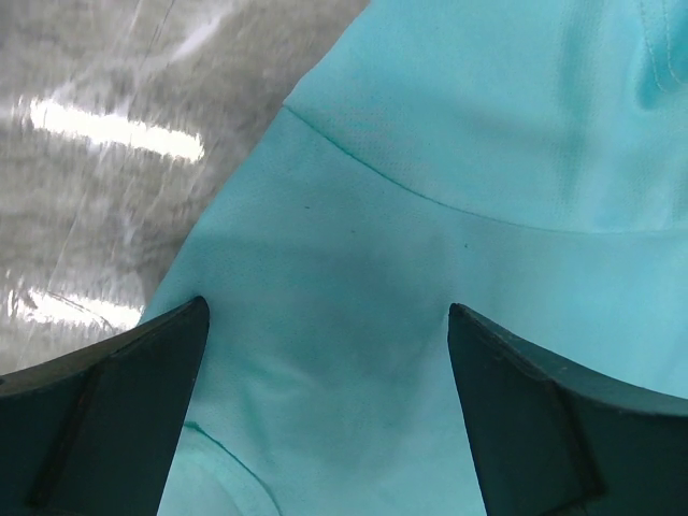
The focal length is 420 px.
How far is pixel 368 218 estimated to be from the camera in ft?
0.526

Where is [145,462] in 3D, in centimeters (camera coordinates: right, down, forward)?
(-5.0, 5.1, 10.5)

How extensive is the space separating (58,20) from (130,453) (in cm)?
12.3

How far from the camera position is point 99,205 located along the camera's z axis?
0.449ft

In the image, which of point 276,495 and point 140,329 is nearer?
point 140,329

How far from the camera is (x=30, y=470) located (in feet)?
0.221

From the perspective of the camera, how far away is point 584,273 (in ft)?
0.596

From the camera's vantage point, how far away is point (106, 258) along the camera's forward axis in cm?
14.1

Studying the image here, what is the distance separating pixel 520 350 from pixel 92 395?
0.093 m

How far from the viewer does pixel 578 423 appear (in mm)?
66

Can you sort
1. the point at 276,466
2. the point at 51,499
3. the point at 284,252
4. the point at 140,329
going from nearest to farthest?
the point at 51,499
the point at 140,329
the point at 284,252
the point at 276,466

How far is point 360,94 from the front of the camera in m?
0.147

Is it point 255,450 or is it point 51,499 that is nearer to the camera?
point 51,499

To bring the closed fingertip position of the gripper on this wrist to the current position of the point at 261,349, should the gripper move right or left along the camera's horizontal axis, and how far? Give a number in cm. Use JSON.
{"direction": "left", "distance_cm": 2.6}

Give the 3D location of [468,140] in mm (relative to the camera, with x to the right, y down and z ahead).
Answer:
(47, -45, 157)

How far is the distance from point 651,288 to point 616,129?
0.076 meters

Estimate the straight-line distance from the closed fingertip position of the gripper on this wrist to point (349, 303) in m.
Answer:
0.020

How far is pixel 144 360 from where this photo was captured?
0.104 m

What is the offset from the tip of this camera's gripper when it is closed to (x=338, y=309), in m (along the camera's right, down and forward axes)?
(0.004, 0.001, 0.018)

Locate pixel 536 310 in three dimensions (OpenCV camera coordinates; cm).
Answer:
(8.4, 2.1, 18.0)

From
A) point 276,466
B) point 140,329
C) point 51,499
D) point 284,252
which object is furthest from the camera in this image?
point 276,466

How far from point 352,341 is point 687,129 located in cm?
15.9

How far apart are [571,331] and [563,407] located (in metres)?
0.132

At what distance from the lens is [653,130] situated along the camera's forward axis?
167 millimetres

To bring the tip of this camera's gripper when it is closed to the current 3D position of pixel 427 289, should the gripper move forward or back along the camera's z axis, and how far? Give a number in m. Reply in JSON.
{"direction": "forward", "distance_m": 0.022}

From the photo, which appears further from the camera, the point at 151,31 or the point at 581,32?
the point at 581,32

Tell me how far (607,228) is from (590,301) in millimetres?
33
